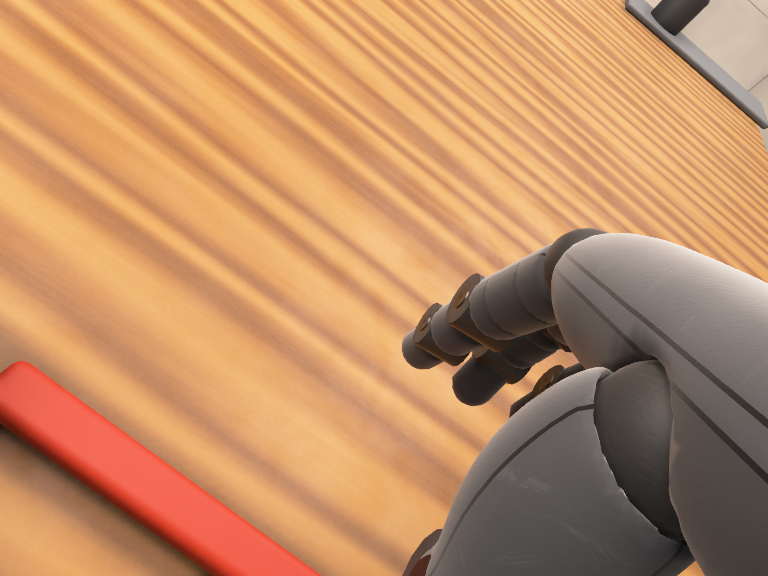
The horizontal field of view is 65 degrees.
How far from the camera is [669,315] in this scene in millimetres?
86

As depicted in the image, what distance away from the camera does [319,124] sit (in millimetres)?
431

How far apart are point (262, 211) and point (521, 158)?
306 mm

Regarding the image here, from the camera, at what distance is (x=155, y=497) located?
224 mm

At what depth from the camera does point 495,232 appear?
0.475 meters

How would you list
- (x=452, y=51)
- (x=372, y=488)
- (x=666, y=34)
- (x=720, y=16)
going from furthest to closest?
(x=720, y=16)
(x=666, y=34)
(x=452, y=51)
(x=372, y=488)

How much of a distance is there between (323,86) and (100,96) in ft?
0.570

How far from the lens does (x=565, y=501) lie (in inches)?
3.20

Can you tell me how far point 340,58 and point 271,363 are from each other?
302mm

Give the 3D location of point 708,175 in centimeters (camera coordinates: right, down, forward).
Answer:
(45.8, -15.9, 85.3)

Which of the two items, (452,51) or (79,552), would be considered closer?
(79,552)

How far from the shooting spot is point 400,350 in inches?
13.78

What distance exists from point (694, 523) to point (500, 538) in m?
0.028

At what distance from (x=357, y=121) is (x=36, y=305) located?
0.275 metres

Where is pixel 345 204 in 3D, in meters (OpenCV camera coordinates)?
(-0.025, -0.055, 0.397)

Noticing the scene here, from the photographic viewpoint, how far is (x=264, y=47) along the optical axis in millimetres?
449

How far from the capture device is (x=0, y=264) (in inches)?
10.05

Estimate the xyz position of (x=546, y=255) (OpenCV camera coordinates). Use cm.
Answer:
(3.8, -0.8, 14.0)

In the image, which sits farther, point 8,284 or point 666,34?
point 666,34

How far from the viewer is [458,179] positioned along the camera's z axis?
1.607ft

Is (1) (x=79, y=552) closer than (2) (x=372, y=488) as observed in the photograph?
Yes

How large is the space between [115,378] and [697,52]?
4.371 feet

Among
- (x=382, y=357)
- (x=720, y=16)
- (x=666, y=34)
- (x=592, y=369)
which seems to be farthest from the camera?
(x=720, y=16)
